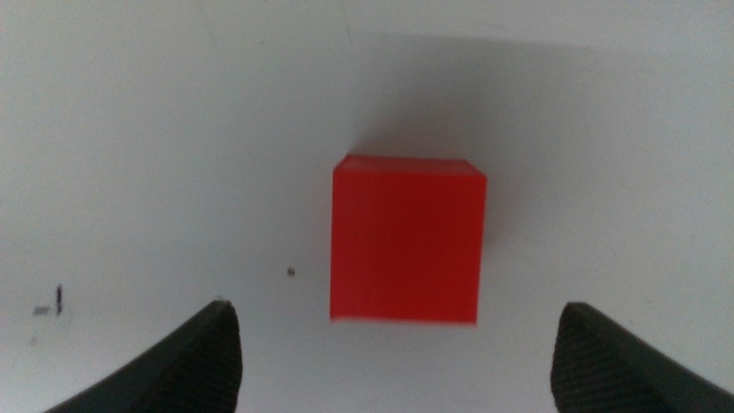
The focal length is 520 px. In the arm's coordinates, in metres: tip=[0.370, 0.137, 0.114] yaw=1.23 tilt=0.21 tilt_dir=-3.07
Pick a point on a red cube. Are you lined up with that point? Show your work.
Red cube: at (408, 201)
Spot straight below the gripper: (401, 275)
Gap right in the image: about 0.002 m
Gap up in the image: about 0.025 m
Image right, in the arm's axes = (cos(yaw), sin(yaw)) = (cos(1.23), sin(1.23)) = (0.334, 0.942)
Image up, in the arm's axes = (-sin(yaw), cos(yaw)) = (-0.942, 0.334)
Move = gap right * image right + gap up * image up = 0.002 * (0.334, 0.942) + 0.025 * (-0.942, 0.334) = (-0.023, 0.010) m
Target = tip + move = (0.370, 0.137) + (-0.023, 0.010) = (0.347, 0.147) m
Distance to move = sqrt((-0.023)^2 + 0.010^2) = 0.025 m
Lined up (within 0.02 m)? 0.025 >= 0.02, so no
